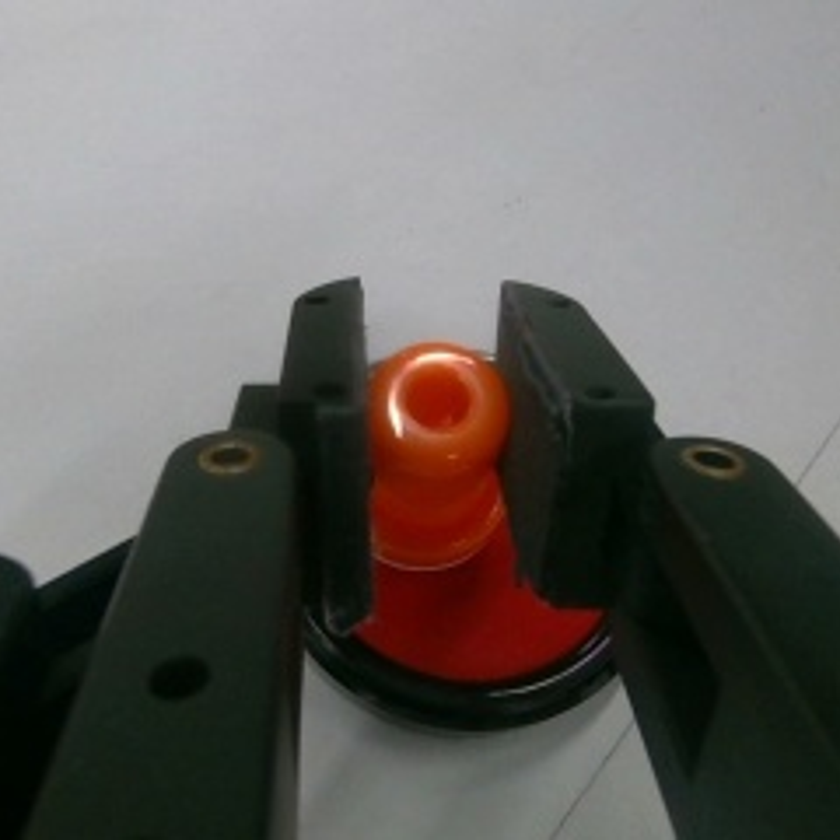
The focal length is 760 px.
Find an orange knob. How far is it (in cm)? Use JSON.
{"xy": [435, 393], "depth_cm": 10.0}
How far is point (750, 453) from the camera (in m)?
0.08
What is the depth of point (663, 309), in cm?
16.9
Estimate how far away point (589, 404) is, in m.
0.08
